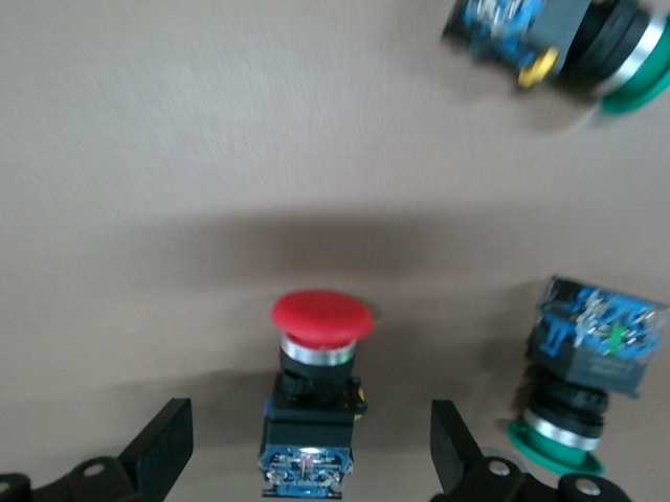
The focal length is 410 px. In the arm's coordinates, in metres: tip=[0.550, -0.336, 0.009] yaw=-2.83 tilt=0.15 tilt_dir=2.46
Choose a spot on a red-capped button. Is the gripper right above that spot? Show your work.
Red-capped button: pixel (318, 392)
Spot straight below the gripper: (312, 408)
Error right in the picture ≈ 0.002 m
Error up in the picture ≈ 0.014 m
Picture right, in the arm's axes = (cos(yaw), sin(yaw)) = (cos(-2.83), sin(-2.83)) = (-0.952, -0.307)
Picture up, in the arm's axes = (-sin(yaw), cos(yaw)) = (0.307, -0.952)
Move = error right × picture right + error up × picture up = 0.002 × (-0.952, -0.307) + 0.014 × (0.307, -0.952) = (0.002, -0.014) m
Target = tip + move = (0.550, -0.336) + (0.002, -0.014) = (0.552, -0.350) m
Distance to move = √(0.002² + (-0.014)²) = 0.014 m
Lined up (within 0.02 m)? 0.014 < 0.02, so yes
